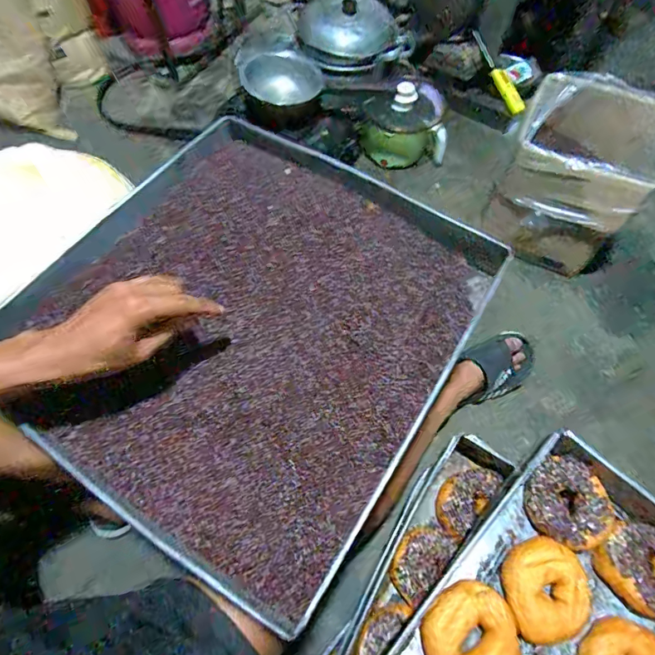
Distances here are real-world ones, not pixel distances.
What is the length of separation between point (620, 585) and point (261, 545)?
16.22 inches

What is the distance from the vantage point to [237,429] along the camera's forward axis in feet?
1.51

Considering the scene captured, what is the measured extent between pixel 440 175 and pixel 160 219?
35.73 inches

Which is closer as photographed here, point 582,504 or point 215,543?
point 215,543

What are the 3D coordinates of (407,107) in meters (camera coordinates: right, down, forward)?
(0.214, -0.591, 1.146)

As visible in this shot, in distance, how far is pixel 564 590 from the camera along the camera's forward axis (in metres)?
0.48

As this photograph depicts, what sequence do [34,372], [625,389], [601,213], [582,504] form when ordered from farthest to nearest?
[625,389] → [601,213] → [582,504] → [34,372]

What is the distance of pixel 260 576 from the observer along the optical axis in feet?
1.27

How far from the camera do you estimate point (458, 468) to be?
0.60 metres

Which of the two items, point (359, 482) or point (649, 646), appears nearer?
point (359, 482)

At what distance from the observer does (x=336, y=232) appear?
0.56 meters

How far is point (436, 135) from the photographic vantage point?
114.3 cm

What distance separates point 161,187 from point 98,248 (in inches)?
4.36

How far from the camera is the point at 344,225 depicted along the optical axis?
56.9 cm

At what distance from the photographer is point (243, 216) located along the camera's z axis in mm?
568

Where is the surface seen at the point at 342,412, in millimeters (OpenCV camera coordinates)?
(16, 91, 460)

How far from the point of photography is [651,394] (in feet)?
3.20

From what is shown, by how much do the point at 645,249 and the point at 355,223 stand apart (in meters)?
0.87

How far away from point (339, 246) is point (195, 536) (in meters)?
0.36

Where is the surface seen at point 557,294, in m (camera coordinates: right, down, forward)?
(0.573, -0.081, 1.063)

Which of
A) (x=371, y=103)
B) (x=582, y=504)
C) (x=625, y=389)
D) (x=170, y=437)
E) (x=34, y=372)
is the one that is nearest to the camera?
(x=34, y=372)

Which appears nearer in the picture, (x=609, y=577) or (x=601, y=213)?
(x=609, y=577)

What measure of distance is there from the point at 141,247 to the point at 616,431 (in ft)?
3.53
